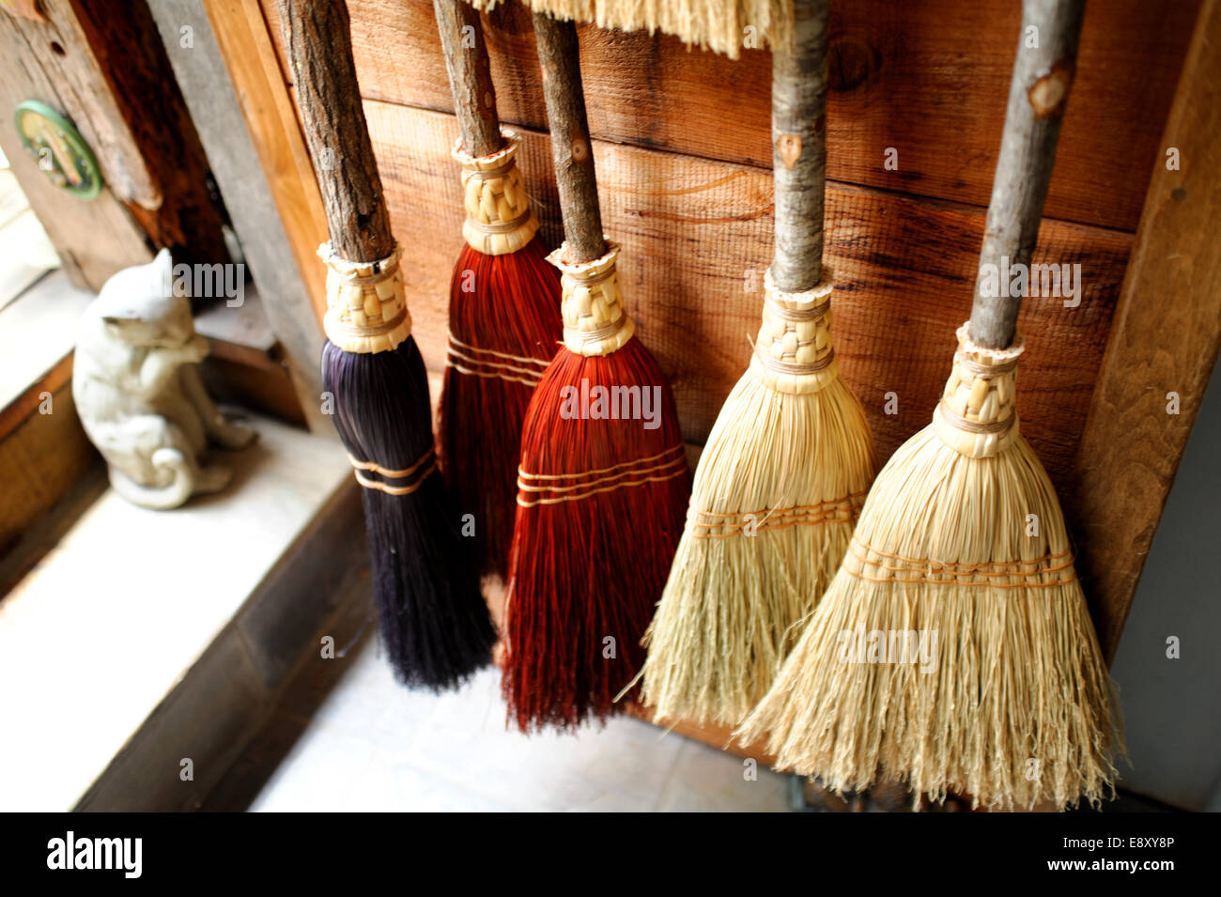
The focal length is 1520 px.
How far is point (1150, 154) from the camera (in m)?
1.079
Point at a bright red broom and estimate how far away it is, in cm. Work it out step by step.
Pixel: (587, 459)
Edge pixels: (573, 29), (587, 718)
Size in pixels = √((587 - 573)² + (718 - 29)²) = 689 px
Actual size ≈ 60.6 cm
Depth = focal length · actual size / size in pixels = 1520 · 60.6 / 689 = 133.7 cm
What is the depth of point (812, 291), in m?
1.154
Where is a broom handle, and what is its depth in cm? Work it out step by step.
Pixel: (570, 139)
Edge pixels: (548, 17), (587, 259)
Size in pixels = √((587 - 548)² + (259 - 17)²) = 245 px
Actual size ≈ 19.0 cm
Depth = focal length · actual size / size in pixels = 1520 · 19.0 / 245 = 117.9 cm
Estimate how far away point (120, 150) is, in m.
1.609
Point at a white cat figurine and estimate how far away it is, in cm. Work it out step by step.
Pixel: (147, 388)
Edge pixels: (121, 271), (175, 505)
Size in pixels = √((175 - 121)² + (505 - 271)²) = 240 px
Actual size ≈ 26.5 cm
Depth = focal length · actual size / size in pixels = 1520 · 26.5 / 240 = 167.8 cm
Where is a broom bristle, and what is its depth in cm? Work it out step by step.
Pixel: (976, 616)
Edge pixels: (932, 796), (961, 331)
Size in pixels = √((961 - 932)² + (796 - 331)²) = 466 px
Actual size ≈ 37.8 cm
Depth = focal length · actual size / size in pixels = 1520 · 37.8 / 466 = 123.3 cm
